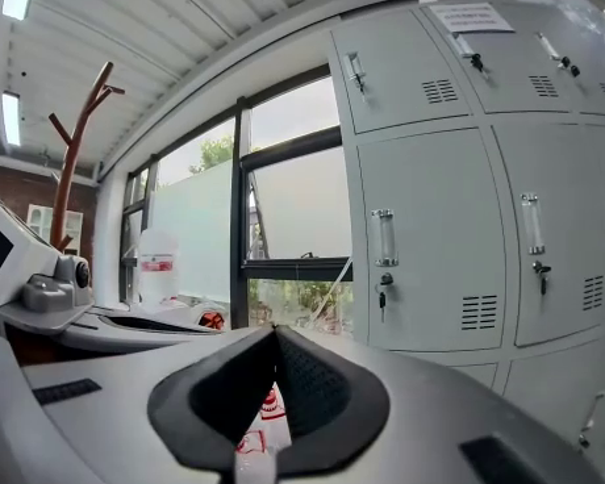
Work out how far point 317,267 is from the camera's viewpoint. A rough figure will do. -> 1.19 meters.
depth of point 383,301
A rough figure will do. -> 0.35 meters.
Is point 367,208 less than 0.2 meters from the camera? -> Nope.
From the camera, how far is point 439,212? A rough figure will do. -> 0.34 meters.
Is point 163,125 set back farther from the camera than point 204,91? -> Yep.
